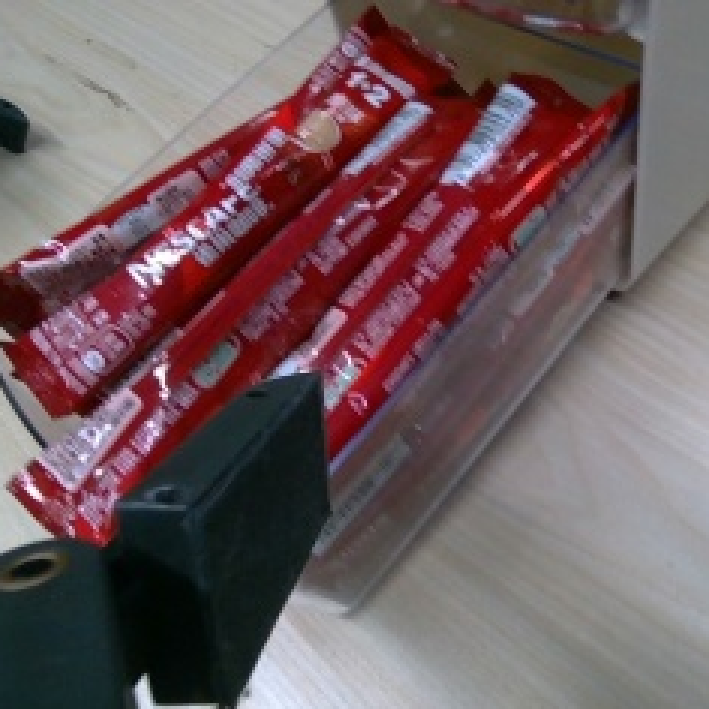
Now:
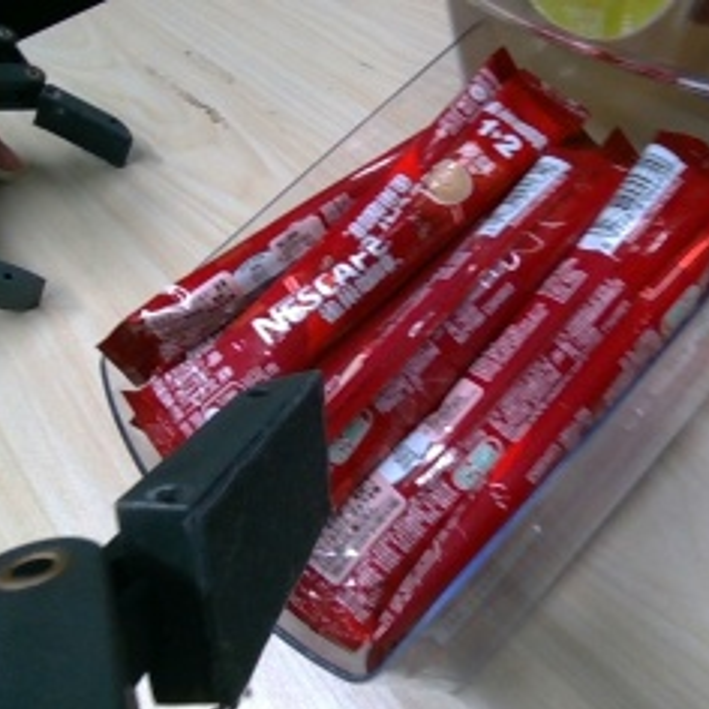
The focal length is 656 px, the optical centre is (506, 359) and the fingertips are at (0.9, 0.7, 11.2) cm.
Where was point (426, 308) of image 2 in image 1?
[289, 241]
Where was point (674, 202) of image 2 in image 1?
[523, 135]
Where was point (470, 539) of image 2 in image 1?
[331, 445]
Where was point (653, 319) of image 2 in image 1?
[501, 239]
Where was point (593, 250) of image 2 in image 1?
[450, 183]
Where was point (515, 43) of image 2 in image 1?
[389, 4]
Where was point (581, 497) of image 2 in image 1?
[452, 415]
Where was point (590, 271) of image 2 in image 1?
[446, 202]
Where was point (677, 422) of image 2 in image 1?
[552, 350]
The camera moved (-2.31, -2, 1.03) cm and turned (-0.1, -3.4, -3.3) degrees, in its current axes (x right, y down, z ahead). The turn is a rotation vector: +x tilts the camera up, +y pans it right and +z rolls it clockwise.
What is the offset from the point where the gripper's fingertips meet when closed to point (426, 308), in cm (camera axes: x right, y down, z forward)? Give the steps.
Match in image 1: (289, 241)
Lens distortion: small
Without the rotation = (289, 241) rotated by (0.1, 3.4, 3.3) degrees = (338, 231)
Parallax in x = 338 - 426 = -88 px
Pixels from centre = 338 - 506 = -168 px
Depth = (focal length × move right - pixels from centre × move ahead) / parallax = (656 × (-2.31) - (-168) × 1.03) / (-88) = (-1515.36 - (-173.04)) / (-88) = -1342.32 / (-88) = 15.3 cm
Right of the camera = (x - centre x) × depth / focal length = (426 - 506) × 15.3 / 656 = -1.9 cm
Down from the camera = (y - centre y) × depth / focal length = (308 - 359) × 15.3 / 656 = -1.2 cm
Offset = (right, down, depth) - fingertips = (-1.9, -1.2, 15.3) - (0.9, 0.7, 11.2) = (-2.8, -1.9, 4.1) cm
Between the fingers? no
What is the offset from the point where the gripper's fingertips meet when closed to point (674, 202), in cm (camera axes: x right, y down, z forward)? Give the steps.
Match in image 1: (523, 135)
Lens distortion: small
Without the rotation = (523, 135) rotated by (0.1, 3.4, 3.3) degrees = (575, 135)
Parallax in x = 575 - 674 = -99 px
Pixels from centre = 575 - 506 = 69 px
Depth = (focal length × move right - pixels from centre × move ahead) / parallax = (656 × (-2.31) - 69 × 1.03) / (-99) = (-1515.36 - 71.07) / (-99) = -1586.43 / (-99) = 16.0 cm
Right of the camera = (x - centre x) × depth / focal length = (674 - 506) × 16.0 / 656 = 4.1 cm
Down from the camera = (y - centre y) × depth / focal length = (202 - 359) × 16.0 / 656 = -3.8 cm
Offset = (right, down, depth) - fingertips = (4.1, -3.8, 16.0) - (0.9, 0.7, 11.2) = (3.2, -4.5, 4.8) cm
Between the fingers? no
